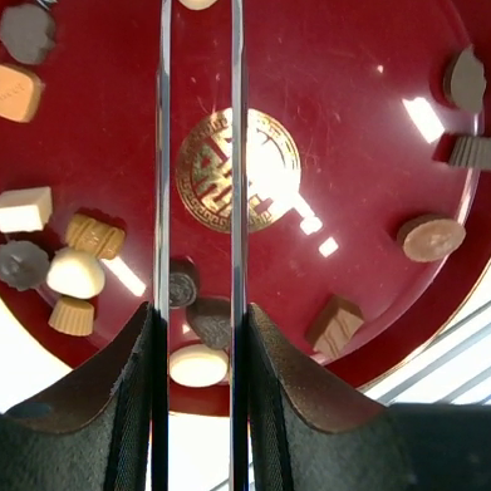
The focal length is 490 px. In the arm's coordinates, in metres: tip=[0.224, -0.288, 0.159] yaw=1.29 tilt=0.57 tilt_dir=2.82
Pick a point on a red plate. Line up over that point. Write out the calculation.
Red plate: pixel (348, 65)
Going straight down, the gripper lands at: (196, 214)
Error right in the picture ≈ 0.081 m
Error up in the picture ≈ 0.081 m
Picture right, in the arm's axes = (cos(yaw), sin(yaw)) = (cos(1.29), sin(1.29)) = (0.277, 0.961)
Picture up, in the arm's axes = (-sin(yaw), cos(yaw)) = (-0.961, 0.277)
Move = error right × picture right + error up × picture up = 0.081 × (0.277, 0.961) + 0.081 × (-0.961, 0.277) = (-0.055, 0.100) m
Target = tip + move = (0.224, -0.288) + (-0.055, 0.100) = (0.169, -0.188) m
Distance to move = √((-0.055)² + 0.100²) = 0.114 m
Lined up to begin with (within 0.02 m)? 0.114 ≥ 0.02, so no
